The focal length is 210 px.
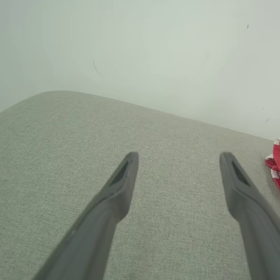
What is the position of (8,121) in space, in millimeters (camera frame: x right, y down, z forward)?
(-219, -32, 379)

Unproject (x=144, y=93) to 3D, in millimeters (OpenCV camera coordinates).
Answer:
(13, -144, 640)

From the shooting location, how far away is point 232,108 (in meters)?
0.61

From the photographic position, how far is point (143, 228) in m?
0.23

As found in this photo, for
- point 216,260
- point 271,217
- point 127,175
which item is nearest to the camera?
point 271,217

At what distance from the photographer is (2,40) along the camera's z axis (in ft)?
2.11

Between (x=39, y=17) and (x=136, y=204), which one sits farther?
(x=39, y=17)

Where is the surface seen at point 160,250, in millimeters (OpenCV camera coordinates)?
(21, 115, 213)

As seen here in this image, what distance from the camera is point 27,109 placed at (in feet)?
1.37

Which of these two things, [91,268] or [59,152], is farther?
[59,152]

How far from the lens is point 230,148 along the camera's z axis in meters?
0.39

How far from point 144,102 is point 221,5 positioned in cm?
34.1

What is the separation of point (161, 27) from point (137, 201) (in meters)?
0.47

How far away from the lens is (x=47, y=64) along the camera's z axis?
0.65m

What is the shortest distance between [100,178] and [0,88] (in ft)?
2.11

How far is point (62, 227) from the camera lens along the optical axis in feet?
0.73

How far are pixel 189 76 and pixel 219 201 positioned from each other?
0.42 metres

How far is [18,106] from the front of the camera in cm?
43.7

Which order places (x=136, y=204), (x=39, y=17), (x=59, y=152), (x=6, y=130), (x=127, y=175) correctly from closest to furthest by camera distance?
(x=127, y=175) < (x=136, y=204) < (x=59, y=152) < (x=6, y=130) < (x=39, y=17)

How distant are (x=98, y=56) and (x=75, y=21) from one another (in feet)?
0.34

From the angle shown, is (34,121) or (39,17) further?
(39,17)

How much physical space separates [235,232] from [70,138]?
0.27 m

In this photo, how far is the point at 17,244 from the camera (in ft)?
0.68
